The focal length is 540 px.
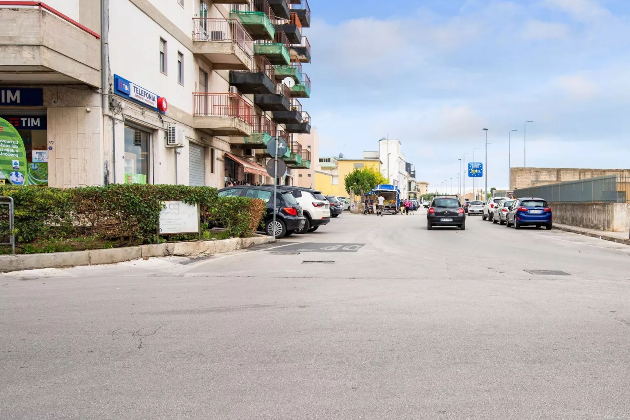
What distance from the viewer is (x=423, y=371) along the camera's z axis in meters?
4.38

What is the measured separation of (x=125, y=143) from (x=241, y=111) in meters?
11.1

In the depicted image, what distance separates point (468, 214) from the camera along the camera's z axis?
55.5m

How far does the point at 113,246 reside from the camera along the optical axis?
38.2 ft

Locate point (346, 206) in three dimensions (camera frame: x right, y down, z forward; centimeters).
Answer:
(358, -40, 6248)

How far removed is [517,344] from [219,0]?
27035 millimetres

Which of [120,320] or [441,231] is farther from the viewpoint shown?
[441,231]

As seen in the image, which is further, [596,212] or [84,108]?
[596,212]

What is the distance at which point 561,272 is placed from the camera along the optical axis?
10755 millimetres

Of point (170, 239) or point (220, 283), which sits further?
point (170, 239)

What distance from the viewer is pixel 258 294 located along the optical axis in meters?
7.85

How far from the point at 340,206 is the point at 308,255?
31.5 metres

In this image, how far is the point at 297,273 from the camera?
33.3 ft

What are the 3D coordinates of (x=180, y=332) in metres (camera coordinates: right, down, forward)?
(-1.39, 1.27, 5.57)

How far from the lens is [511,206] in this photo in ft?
97.5

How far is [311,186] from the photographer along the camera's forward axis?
64355 mm

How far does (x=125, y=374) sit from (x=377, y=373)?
200 centimetres

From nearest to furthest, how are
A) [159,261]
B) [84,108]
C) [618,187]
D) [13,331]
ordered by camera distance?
[13,331] < [159,261] < [84,108] < [618,187]

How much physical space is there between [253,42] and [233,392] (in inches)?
1371

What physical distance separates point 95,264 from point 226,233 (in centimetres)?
446

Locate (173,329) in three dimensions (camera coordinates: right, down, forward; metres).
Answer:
(-1.50, 1.26, 5.73)

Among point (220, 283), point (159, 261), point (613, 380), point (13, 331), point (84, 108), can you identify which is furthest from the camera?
point (84, 108)

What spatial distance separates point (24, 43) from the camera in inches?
530
